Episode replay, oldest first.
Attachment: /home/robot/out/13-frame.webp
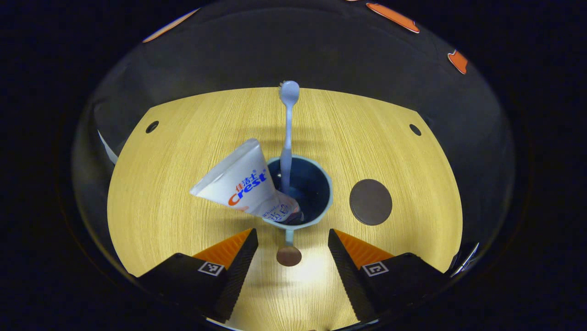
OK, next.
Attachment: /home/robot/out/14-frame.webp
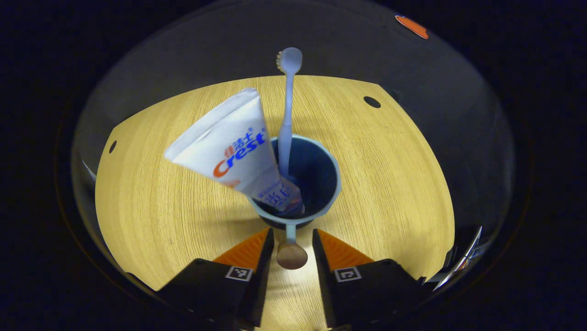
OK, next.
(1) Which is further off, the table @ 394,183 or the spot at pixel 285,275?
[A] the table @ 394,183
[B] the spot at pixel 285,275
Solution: [A]
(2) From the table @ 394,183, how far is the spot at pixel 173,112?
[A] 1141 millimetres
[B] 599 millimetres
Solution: [B]
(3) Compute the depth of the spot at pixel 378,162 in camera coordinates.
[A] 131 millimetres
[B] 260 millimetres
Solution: [B]
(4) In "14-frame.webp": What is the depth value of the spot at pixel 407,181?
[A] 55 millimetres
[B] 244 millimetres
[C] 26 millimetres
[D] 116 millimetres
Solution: [B]
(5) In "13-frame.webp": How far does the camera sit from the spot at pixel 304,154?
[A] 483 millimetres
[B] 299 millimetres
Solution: [B]
